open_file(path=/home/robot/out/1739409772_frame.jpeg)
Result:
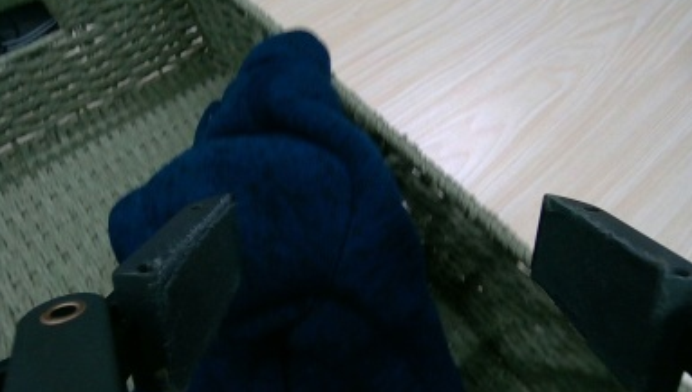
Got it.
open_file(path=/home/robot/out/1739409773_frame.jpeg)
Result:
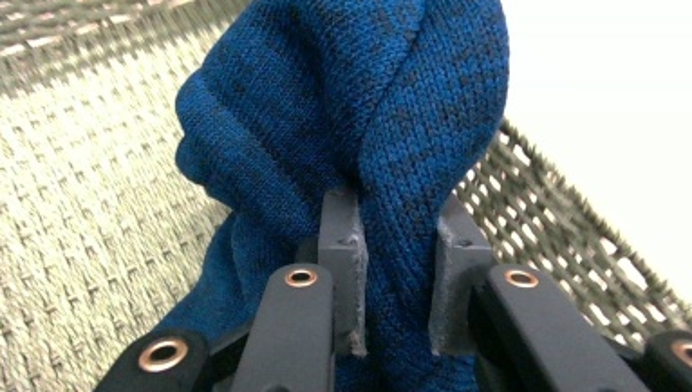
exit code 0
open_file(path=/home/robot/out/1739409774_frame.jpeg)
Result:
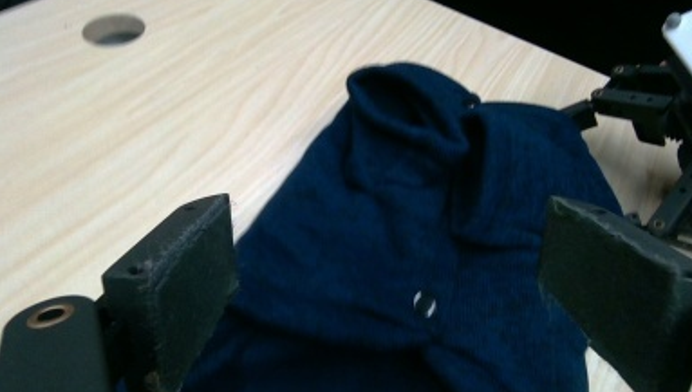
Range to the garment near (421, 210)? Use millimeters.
239mm
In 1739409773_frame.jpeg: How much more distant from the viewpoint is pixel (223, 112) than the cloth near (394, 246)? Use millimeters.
32mm
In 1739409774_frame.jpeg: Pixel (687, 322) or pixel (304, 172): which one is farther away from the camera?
pixel (304, 172)
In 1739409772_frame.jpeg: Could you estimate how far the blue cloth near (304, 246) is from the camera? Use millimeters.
135mm
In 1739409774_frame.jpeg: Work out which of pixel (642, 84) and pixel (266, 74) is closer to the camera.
pixel (642, 84)
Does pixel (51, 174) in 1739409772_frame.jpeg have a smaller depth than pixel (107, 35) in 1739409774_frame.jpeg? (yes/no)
yes
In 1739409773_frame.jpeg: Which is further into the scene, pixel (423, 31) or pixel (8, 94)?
pixel (8, 94)
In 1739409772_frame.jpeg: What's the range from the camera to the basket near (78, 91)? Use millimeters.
313mm
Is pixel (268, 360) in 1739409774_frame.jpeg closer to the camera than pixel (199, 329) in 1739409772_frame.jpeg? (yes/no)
no
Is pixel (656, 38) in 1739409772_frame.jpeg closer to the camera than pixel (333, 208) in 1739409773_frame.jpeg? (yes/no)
no
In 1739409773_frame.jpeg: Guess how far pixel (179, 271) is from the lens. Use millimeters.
232mm
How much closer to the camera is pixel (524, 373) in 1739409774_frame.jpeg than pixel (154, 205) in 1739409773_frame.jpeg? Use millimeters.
59mm
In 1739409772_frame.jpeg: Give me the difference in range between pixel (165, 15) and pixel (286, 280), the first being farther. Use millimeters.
180mm
